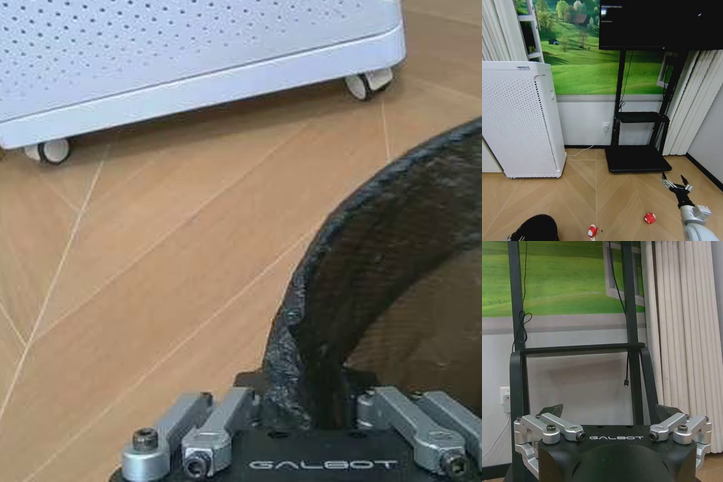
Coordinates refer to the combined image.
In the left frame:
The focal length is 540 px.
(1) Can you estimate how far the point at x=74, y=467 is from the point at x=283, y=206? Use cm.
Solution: 34.8 cm
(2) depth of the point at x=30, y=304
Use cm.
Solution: 64.7 cm
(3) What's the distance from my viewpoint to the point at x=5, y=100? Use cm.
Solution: 77.9 cm
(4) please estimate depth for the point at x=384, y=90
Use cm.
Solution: 72.2 cm
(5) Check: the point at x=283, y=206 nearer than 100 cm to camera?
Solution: Yep
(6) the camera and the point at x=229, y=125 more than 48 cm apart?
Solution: Yep
